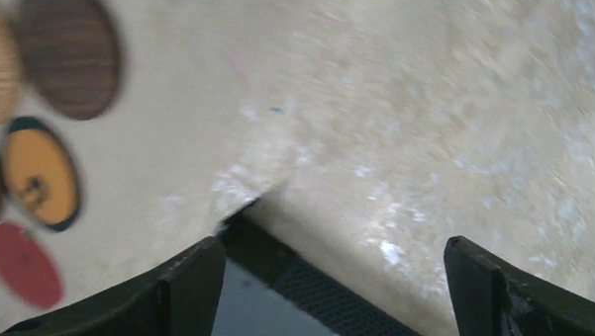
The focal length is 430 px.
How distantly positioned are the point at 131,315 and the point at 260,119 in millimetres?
183

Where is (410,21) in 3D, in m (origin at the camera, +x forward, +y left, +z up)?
(0.212, -0.056, 0.072)

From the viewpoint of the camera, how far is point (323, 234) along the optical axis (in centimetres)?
26.4

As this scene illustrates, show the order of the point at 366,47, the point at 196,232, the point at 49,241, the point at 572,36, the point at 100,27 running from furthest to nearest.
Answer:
the point at 49,241
the point at 196,232
the point at 100,27
the point at 366,47
the point at 572,36

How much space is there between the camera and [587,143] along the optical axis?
7.58 inches

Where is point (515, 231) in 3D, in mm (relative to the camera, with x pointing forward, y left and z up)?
(216, -116, -34)

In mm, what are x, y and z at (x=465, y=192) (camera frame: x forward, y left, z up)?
(222, -90, -13)

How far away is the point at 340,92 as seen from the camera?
236mm

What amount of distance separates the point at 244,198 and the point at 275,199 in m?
0.023

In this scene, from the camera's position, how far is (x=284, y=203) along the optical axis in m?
0.269

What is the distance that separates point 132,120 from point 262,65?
0.105 metres

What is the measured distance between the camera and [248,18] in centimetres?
24.6

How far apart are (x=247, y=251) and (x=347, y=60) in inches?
4.79

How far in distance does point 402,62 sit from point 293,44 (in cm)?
6.0

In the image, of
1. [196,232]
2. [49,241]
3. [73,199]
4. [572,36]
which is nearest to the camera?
[572,36]

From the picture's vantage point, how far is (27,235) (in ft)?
1.238

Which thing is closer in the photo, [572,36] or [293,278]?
[572,36]

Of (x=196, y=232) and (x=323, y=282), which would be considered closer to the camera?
(x=323, y=282)

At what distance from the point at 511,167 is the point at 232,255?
0.515 ft

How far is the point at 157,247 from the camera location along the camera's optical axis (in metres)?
0.322

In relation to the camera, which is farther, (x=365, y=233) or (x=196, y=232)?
(x=196, y=232)

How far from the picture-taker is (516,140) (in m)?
0.205

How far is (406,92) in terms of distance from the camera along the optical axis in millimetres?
222
